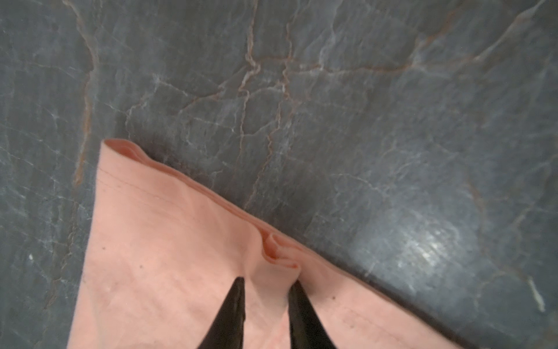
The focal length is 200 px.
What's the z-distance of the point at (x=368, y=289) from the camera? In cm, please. It's roughly 9.4cm from the lens.
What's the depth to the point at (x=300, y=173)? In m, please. Maybe 0.095m.
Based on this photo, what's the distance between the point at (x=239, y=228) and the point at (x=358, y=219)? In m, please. Roughly 0.057m in a straight line.
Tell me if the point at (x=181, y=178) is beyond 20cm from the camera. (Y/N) N
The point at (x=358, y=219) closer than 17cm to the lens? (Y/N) Y
